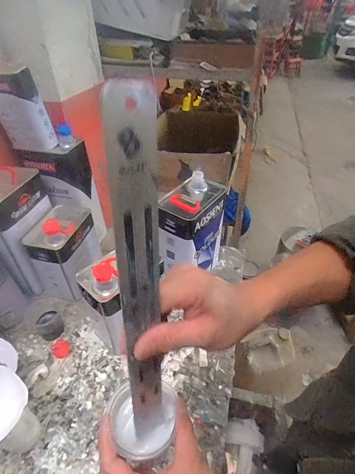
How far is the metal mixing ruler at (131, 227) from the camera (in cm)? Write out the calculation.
Edge pixels: (131, 79), (135, 417)
Physical span ≈ 24.1 cm
Apparent span = √((135 - 131)² + (417 - 79)²) = 338 px
Focal length ≈ 290 px
Depth = focal length × physical span / apparent span = 290 × 24.1 / 338 = 20.7 cm
